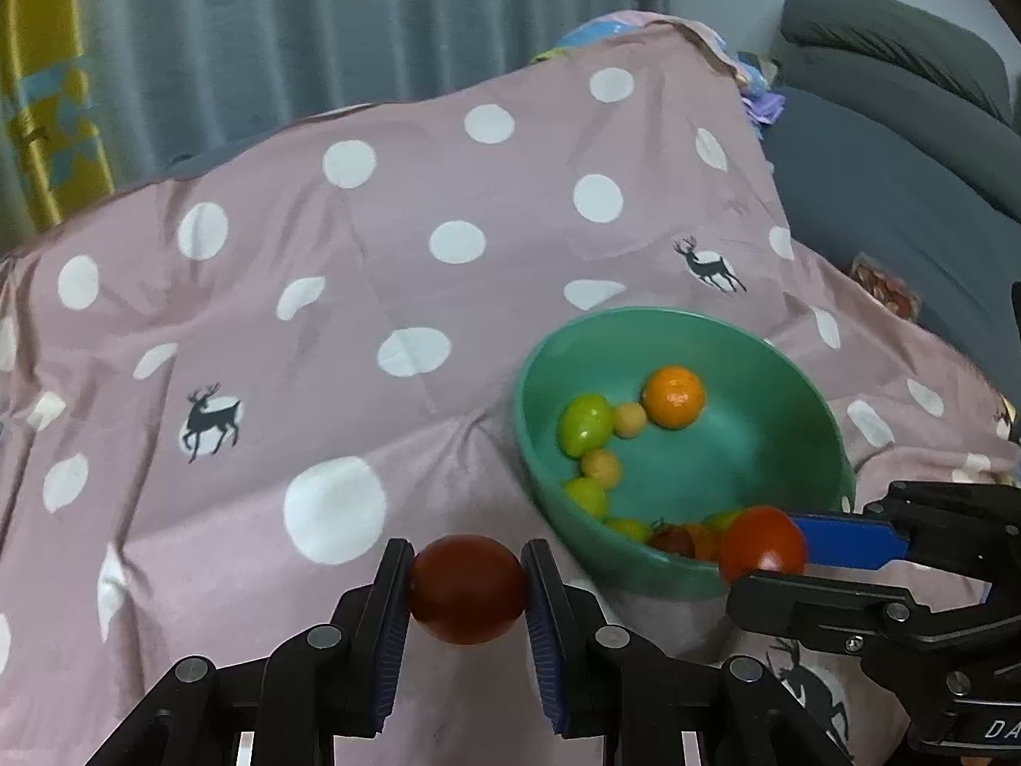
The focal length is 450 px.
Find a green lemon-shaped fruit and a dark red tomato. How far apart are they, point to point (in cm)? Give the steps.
Green lemon-shaped fruit: at (584, 425), depth: about 29.0 cm
Dark red tomato: at (466, 594), depth: about 9.9 cm
Offset across the image: about 8.7 cm
Depth offset = 29.0 - 9.9 = 19.1 cm
Straight-line distance = sqrt(offset across the image^2 + depth offset^2) = sqrt(8.7^2 + 19.1^2) = 21.0 cm
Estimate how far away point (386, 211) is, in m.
0.504
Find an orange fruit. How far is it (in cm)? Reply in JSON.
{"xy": [674, 392], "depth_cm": 29.4}
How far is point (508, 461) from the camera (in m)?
0.274
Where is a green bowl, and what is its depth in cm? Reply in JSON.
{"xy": [763, 441], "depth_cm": 28.1}
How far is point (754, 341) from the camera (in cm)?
26.6
